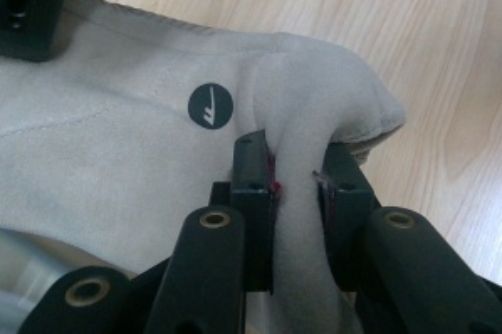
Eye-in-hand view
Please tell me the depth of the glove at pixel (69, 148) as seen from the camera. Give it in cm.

10.5cm.

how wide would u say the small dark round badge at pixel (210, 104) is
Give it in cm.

1.4cm.

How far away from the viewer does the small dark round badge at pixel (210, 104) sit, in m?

0.116m.

